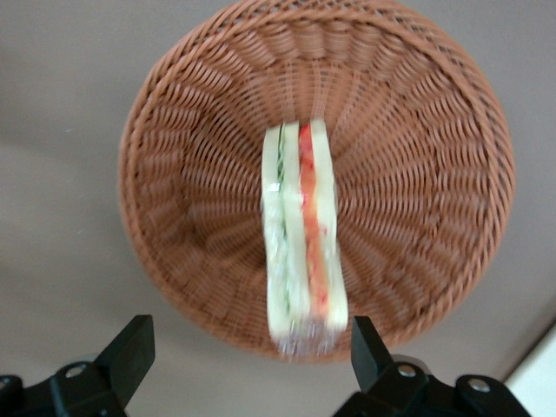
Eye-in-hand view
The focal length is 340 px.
Tell me the end-effector-frame translation to the basket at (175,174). Answer in metres. Roughly is fine. Reply in plain English.
0.08 m to the left, 0.06 m up and 0.14 m forward, gripper frame.
Robot self-check: advance 0.1 m in gripper direction; still short of the sandwich? Return a boolean.
False
What's the lateral misalignment of the sandwich relative to the jaws (metres)? Roughly is fine. Reply in plain English.
0.03 m to the right to line up with the sandwich.
Q: Based on the wrist camera image, which vertical direction must the end effector shift to point directly at the sandwich? Reply in plain English.
The answer is up.
